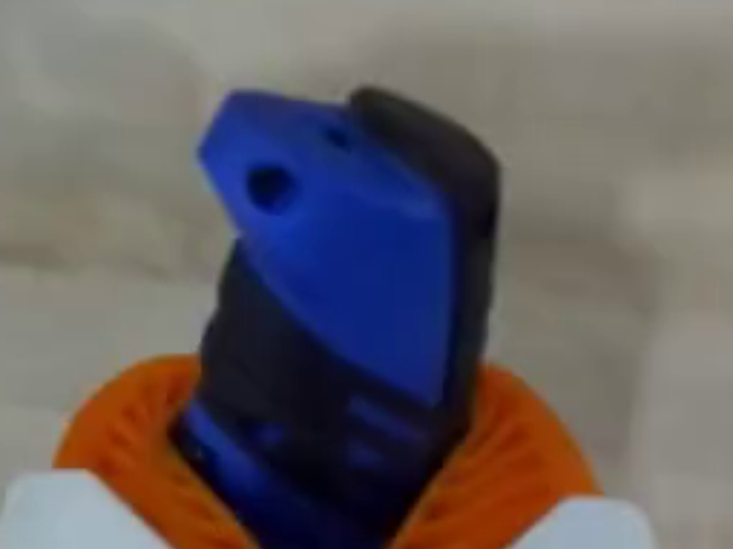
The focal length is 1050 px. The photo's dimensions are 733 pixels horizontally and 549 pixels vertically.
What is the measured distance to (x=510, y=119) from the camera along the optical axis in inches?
13.62

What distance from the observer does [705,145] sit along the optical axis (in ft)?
1.151

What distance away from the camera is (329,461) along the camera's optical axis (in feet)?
0.527

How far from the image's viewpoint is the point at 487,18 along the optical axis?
0.342 meters

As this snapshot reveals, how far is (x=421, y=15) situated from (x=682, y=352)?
140mm

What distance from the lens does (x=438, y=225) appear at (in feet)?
0.520

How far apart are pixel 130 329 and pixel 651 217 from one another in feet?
0.573

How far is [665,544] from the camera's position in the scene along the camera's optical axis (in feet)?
1.180

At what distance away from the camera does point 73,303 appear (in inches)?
13.47

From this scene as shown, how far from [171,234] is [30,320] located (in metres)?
0.055

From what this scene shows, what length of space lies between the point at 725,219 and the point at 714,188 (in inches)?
0.44

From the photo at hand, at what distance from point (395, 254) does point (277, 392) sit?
0.091 ft

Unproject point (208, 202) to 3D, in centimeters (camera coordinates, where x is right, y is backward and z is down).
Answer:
(-5.2, -34.2, -2.3)

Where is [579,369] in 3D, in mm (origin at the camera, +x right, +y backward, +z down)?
(70, -354, 32)

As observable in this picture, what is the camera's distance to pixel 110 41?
335 millimetres

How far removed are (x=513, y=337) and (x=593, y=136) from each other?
70 millimetres

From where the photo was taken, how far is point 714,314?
0.356 m

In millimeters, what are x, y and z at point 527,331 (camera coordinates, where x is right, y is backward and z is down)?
(53, -352, 19)
